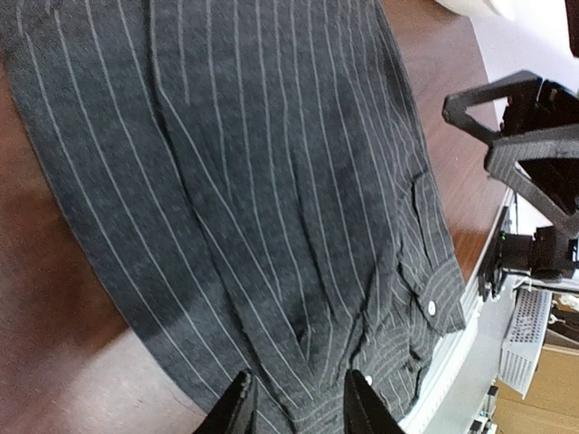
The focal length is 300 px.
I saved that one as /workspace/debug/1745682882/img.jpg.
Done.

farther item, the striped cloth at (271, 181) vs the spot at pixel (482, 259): The spot at pixel (482, 259)
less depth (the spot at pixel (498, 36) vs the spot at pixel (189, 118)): The spot at pixel (189, 118)
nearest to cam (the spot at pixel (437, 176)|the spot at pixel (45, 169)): The spot at pixel (45, 169)
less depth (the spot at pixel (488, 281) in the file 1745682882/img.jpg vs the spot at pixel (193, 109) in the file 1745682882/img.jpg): The spot at pixel (193, 109) in the file 1745682882/img.jpg
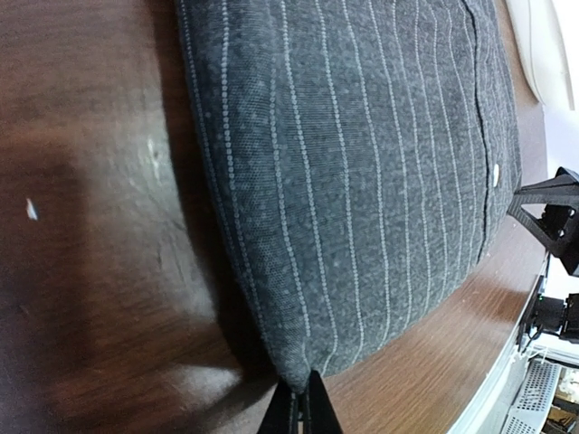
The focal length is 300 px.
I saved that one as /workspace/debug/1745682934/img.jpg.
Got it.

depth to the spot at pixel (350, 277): 3.2 inches
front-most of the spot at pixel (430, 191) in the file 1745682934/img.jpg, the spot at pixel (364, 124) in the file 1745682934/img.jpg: The spot at pixel (364, 124) in the file 1745682934/img.jpg
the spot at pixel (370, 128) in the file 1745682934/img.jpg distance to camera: 3.2 inches
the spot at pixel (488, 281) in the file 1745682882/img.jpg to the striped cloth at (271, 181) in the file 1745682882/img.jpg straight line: 16.5 inches
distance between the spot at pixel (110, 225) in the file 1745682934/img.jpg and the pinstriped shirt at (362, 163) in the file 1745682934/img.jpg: 2.6 inches
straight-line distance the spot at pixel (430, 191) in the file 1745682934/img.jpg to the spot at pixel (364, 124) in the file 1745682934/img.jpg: 1.5 inches
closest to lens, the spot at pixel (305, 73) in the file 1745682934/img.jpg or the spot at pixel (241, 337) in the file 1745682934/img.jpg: The spot at pixel (305, 73) in the file 1745682934/img.jpg
